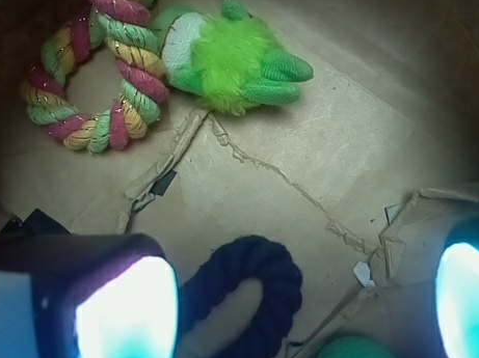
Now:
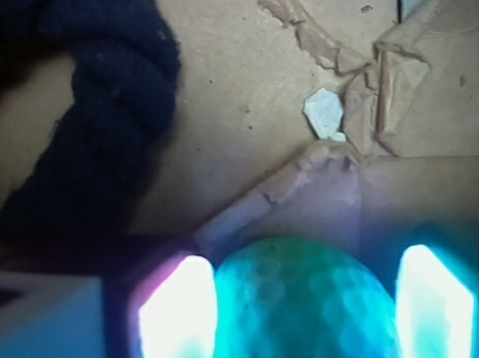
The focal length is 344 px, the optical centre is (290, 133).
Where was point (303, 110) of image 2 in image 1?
[353, 272]
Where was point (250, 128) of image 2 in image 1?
[331, 283]
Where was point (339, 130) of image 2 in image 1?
[370, 279]
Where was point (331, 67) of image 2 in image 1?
[361, 251]
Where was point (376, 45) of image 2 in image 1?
[380, 236]
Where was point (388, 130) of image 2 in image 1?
[391, 276]
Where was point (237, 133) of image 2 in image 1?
[326, 287]
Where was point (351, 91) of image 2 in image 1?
[372, 261]
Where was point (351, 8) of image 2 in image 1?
[366, 222]
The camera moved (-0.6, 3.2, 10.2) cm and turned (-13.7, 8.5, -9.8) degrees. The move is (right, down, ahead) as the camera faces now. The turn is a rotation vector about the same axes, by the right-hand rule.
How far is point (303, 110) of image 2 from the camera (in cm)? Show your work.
Same point in image 1: (353, 272)
Lens distortion: small
With the camera's turn undone = (353, 272) rotated by (13.7, -8.5, 9.8) degrees = (283, 186)
Parallax in y = 186 − 110 = 76 px
Pixels from centre = 186 − 133 = 53 px
Depth = (focal length × move down − pixels from centre × move ahead) / parallax = (344 × 3.2 − 53 × 10.2) / 76 = (1100.8 − 540.6) / 76 = 560.2 / 76 = 7.4 cm
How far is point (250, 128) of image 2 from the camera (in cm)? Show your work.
Same point in image 1: (331, 283)
Lens distortion: small
With the camera's turn undone = (331, 283) rotated by (13.7, -8.5, 9.8) degrees = (261, 193)
Parallax in y = 193 − 128 = 65 px
Pixels from centre = 193 − 133 = 60 px
Depth = (focal length × move down − pixels from centre × move ahead) / parallax = (344 × 3.2 − 60 × 10.2) / 65 = (1100.8 − 612) / 65 = 488.8 / 65 = 7.5 cm
